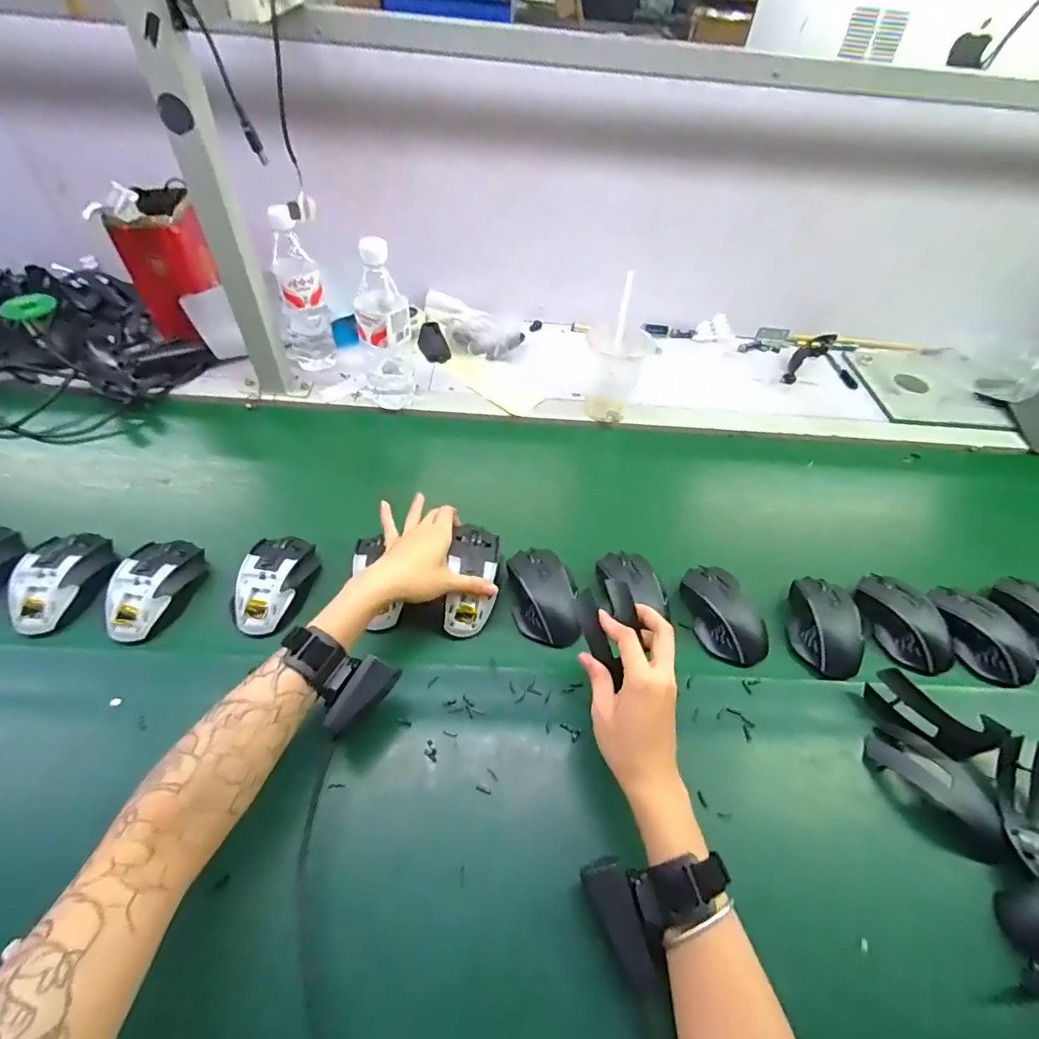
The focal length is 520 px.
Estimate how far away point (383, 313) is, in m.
0.681
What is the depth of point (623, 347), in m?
0.709
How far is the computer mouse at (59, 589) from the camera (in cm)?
54.9
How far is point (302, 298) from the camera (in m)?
0.726
